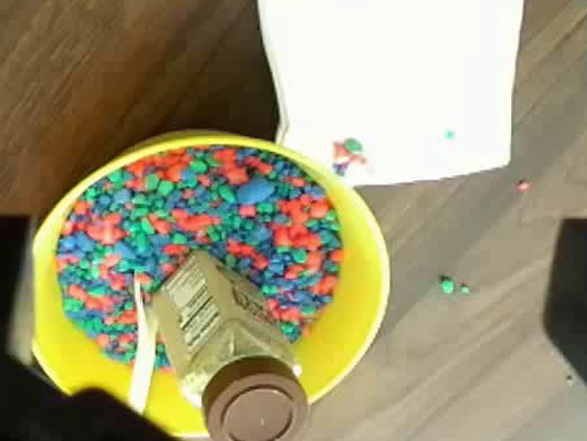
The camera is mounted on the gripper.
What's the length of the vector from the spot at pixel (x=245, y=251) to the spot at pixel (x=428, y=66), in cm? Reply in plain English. The distance separating the spot at pixel (x=245, y=251) and the spot at pixel (x=428, y=66) is roughly 12.7 cm.
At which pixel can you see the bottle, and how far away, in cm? (x=228, y=327), 42.7 cm
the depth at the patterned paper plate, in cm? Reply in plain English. No patterned paper plate in view, so I can't say.
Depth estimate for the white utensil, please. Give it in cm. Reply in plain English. The camera sees the white utensil at a depth of 48.1 cm.
